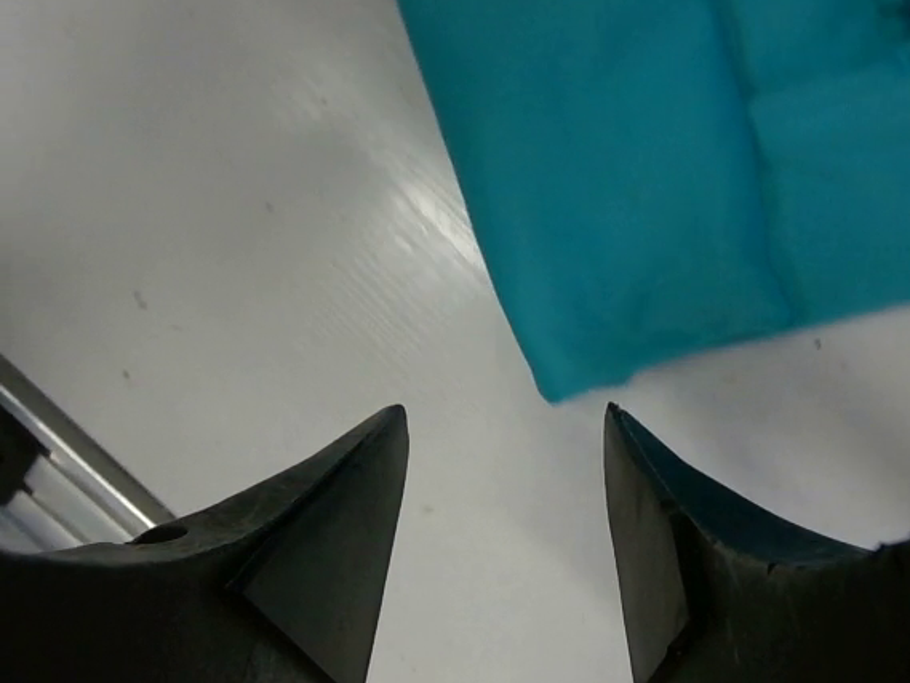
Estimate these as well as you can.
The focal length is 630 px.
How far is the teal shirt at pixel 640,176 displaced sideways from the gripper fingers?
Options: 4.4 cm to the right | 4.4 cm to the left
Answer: 4.4 cm to the right
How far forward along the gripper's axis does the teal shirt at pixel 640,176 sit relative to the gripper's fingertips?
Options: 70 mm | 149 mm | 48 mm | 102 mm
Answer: 102 mm
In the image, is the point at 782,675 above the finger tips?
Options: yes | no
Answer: no
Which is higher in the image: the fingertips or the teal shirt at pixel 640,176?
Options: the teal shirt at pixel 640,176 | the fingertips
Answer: the teal shirt at pixel 640,176
